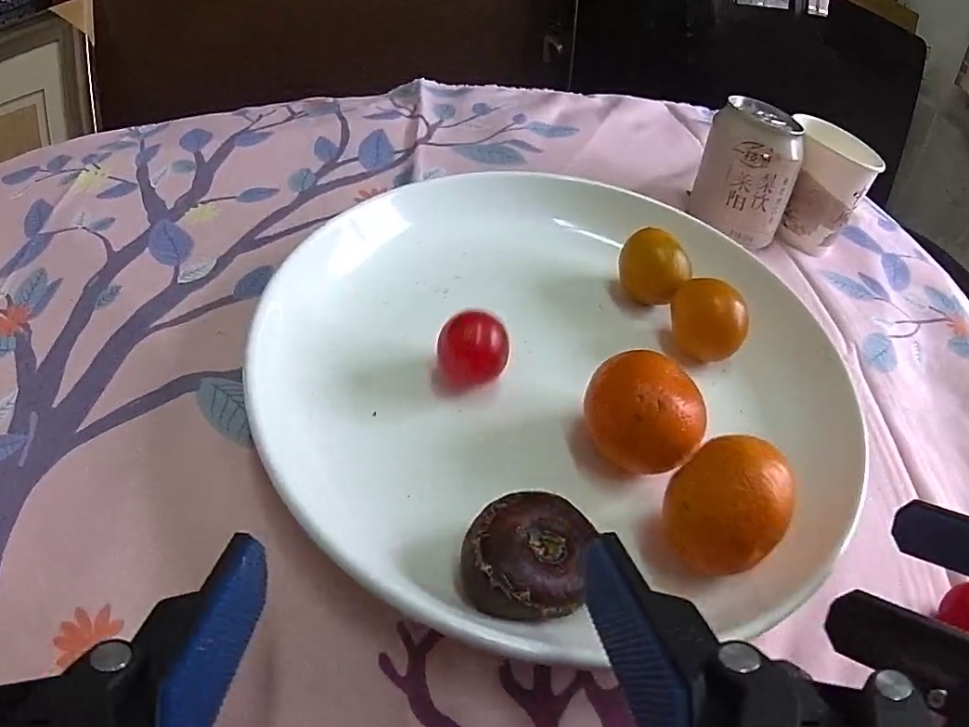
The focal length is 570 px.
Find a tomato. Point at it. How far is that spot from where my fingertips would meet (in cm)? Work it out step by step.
Where the fingertips would meet: pixel (422, 550), depth ~ 13.1 cm
Tomato: pixel (475, 340), depth ~ 22.0 cm
Ahead = object depth - fingertip depth = 22.0 - 13.1 = 8.9 cm
Right of the fingertips ~ 2.0 cm
Down from the fingertips ~ -5.8 cm
Straight-line distance = sqrt(ahead**2 + right**2 + down**2) = sqrt(8.9**2 + 2.0**2 + (-5.8)**2) = 10.8 cm
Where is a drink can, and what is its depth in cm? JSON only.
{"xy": [754, 147], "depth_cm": 27.4}
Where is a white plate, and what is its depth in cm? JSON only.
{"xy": [387, 465], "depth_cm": 20.5}
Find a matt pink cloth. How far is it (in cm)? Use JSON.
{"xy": [16, 453], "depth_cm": 20.4}
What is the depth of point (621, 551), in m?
0.107
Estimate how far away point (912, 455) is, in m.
0.217
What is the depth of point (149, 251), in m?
0.296
